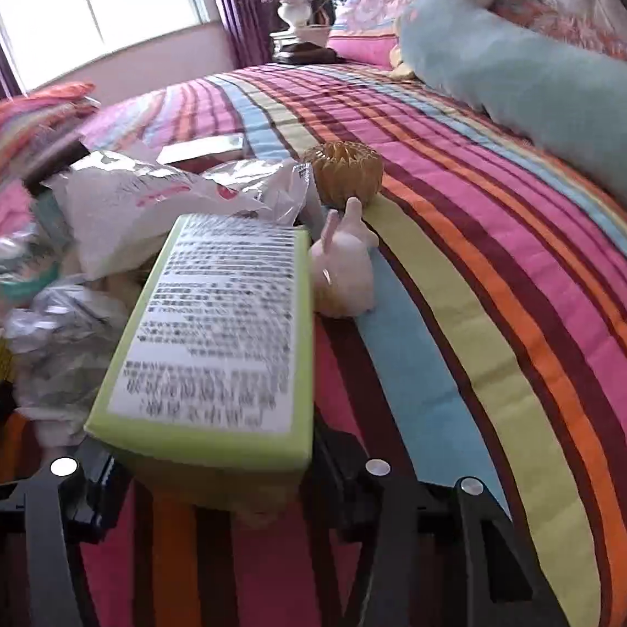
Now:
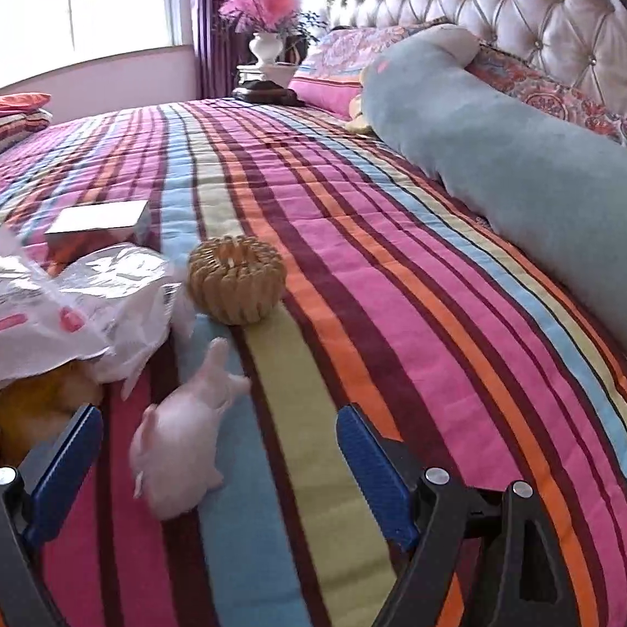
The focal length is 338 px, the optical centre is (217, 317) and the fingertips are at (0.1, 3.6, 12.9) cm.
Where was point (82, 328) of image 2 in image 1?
[237, 195]
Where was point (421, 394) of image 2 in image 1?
[506, 249]
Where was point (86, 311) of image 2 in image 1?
[236, 188]
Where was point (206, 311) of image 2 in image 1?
[325, 195]
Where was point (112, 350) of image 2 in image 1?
[269, 207]
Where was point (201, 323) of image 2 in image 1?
[321, 208]
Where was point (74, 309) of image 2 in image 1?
[226, 186]
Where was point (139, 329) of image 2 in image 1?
[286, 194]
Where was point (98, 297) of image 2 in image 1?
[239, 184]
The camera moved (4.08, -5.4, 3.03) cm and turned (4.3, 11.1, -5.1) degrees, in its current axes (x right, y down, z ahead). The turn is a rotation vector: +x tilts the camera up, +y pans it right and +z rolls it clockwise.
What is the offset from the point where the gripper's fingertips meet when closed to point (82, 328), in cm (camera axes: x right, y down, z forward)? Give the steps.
Same point in image 1: (237, 195)
Lens distortion: small
Corrected for the turn = (237, 195) rotated by (-4.3, -11.1, 5.1) degrees = (181, 222)
Disparity in y = 222 − 328 = -106 px
Pixels from centre = 222 − 317 = -95 px
Depth = (focal length × move down − pixels from centre × move ahead) / disparity = (338 × (-5.4) − (-95) × 3.03) / (-106) = (-1825.2 − (-287.85)) / (-106) = -1537.35 / (-106) = 14.5 cm
Right of the camera ≈ -6.2 cm
Down from the camera ≈ 0.5 cm
From the fingertips = (right, down, depth) − fingertips = (-6.2, 0.5, 14.5) − (0.1, 3.6, 12.9) = (-6.3, -3.1, 1.6) cm
Would closing now pinch that exact spot? no
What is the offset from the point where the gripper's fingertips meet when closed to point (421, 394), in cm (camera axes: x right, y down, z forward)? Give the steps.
Same point in image 1: (506, 249)
Lens distortion: too large to triangulate
Depth by eye ≈ 14.5 cm
Right of the camera ≈ 10.3 cm
Down from the camera ≈ 3.9 cm
From the fingertips = (right, down, depth) − fingertips = (10.3, 3.9, 14.5) − (0.1, 3.6, 12.9) = (10.2, 0.3, 1.6) cm
Would closing now pinch that exact spot? no
